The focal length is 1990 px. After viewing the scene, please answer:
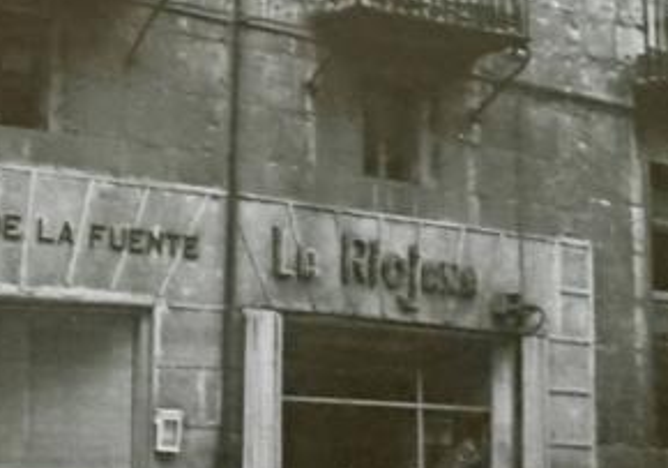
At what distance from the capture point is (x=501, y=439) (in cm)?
1592

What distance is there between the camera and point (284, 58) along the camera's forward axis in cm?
1489

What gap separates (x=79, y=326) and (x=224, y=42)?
2.34 meters

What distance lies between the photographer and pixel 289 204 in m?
14.7

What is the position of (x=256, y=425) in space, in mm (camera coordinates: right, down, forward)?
(-546, 1361, 14246)

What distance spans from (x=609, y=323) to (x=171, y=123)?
447cm

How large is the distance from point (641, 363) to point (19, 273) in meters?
5.87

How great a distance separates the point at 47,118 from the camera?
13.6 m

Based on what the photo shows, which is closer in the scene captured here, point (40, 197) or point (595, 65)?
point (40, 197)

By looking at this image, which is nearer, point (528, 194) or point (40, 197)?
point (40, 197)

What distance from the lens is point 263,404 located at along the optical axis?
14.3 metres

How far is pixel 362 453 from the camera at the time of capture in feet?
50.5

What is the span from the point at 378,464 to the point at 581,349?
6.75 feet

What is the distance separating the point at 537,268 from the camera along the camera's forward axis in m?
16.2

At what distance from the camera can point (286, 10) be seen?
48.9 feet

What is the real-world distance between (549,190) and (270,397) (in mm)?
3380

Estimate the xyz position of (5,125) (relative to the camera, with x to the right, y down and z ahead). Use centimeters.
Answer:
(-219, -73, 1348)

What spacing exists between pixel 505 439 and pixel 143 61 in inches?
171

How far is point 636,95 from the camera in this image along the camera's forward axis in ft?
55.9

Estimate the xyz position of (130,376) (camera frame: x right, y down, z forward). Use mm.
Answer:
(-1410, 990, 13942)

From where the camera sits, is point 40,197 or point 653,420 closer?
point 40,197
